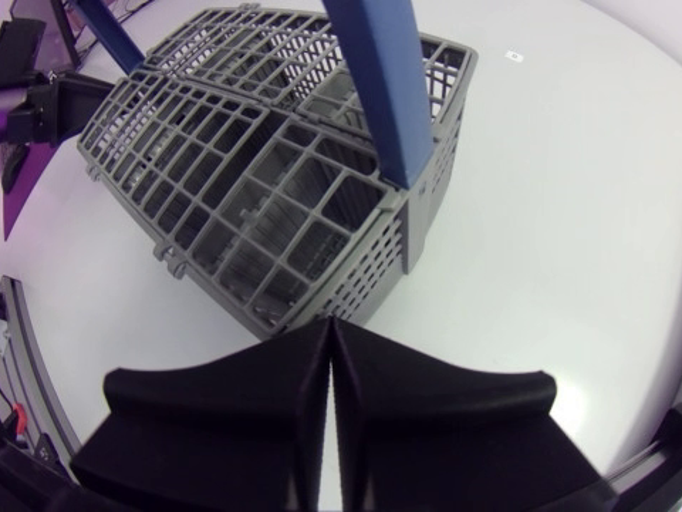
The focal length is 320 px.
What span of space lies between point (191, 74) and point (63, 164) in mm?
443

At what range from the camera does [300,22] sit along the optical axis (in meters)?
0.153

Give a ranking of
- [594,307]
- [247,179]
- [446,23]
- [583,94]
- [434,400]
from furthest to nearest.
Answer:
[446,23]
[583,94]
[594,307]
[247,179]
[434,400]

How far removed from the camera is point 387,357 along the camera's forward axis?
2.59 inches

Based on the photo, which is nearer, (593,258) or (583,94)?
(593,258)

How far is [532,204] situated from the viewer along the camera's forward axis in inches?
8.20

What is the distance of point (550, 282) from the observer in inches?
7.44

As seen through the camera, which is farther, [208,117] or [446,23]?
[446,23]

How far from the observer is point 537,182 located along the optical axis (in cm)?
21.2

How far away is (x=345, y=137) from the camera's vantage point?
12.0 centimetres

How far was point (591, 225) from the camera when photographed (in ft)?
0.630

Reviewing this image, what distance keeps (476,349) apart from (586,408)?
0.326 ft

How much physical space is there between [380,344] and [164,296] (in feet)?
0.776

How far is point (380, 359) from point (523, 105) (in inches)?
10.94

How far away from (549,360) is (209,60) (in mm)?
284

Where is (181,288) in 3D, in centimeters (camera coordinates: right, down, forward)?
(-13.3, 2.8, 24.7)

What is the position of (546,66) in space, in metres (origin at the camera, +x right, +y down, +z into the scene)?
(0.217, -0.194, 0.243)

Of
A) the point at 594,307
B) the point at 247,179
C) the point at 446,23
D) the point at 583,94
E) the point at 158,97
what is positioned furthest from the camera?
the point at 446,23

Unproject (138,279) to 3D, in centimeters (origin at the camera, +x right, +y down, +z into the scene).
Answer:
(-18.9, 2.4, 26.0)

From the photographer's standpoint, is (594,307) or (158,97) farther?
(594,307)

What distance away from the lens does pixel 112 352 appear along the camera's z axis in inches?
9.58

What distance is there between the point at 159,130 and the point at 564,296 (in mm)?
270

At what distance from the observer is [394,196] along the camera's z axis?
111 mm
